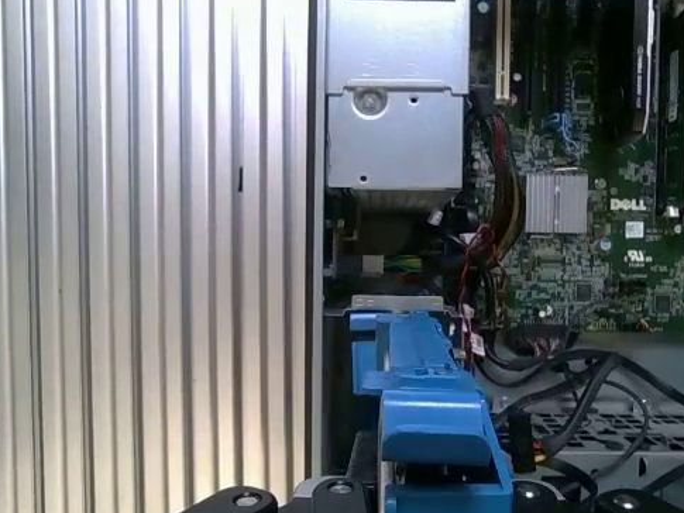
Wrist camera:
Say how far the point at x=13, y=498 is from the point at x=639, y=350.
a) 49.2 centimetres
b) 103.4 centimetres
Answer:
a
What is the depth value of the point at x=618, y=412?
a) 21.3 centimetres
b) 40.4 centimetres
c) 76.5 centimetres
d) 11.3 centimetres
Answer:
b
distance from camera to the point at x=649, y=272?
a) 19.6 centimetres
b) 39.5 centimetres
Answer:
b
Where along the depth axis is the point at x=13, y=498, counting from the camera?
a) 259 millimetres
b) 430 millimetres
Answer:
b
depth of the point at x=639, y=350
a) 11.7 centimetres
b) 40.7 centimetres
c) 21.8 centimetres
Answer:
b
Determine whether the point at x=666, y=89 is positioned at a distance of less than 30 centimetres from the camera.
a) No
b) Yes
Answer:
a
